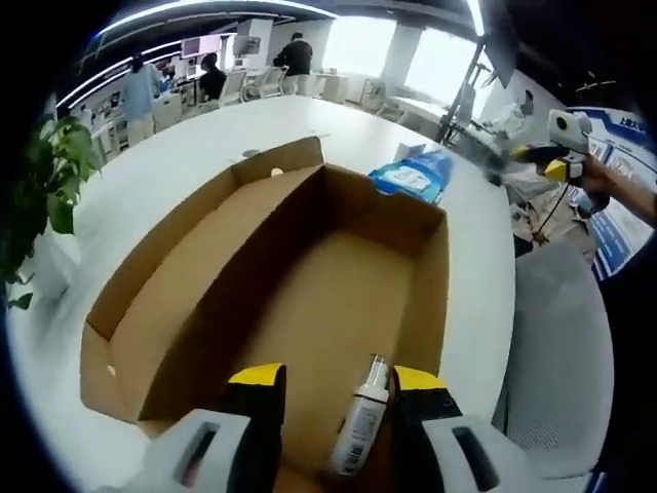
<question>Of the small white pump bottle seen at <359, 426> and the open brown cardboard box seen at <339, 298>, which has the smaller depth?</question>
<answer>the small white pump bottle</answer>
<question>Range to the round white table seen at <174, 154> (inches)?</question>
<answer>around 14.7 inches</answer>
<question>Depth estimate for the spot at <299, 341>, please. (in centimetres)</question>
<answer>around 19.6 centimetres</answer>
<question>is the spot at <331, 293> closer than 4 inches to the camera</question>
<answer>nope</answer>
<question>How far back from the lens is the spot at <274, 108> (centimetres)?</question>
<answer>around 65.5 centimetres</answer>
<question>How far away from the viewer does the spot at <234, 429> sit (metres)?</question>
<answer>around 0.049 metres</answer>
